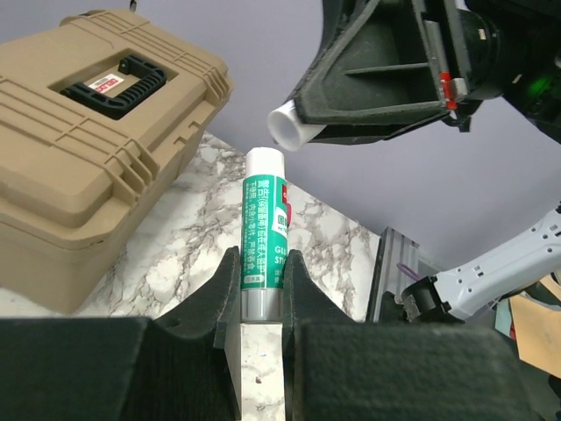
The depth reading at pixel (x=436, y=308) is 0.502 m.
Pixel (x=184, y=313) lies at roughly 0.081 m from the camera.
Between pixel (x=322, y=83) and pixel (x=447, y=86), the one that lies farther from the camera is pixel (x=447, y=86).
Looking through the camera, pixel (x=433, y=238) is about 0.827 m away.
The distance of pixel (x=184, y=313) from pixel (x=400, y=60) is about 0.171 m.
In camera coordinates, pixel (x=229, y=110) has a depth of 0.810 m.
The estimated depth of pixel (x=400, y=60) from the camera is 0.184 m.
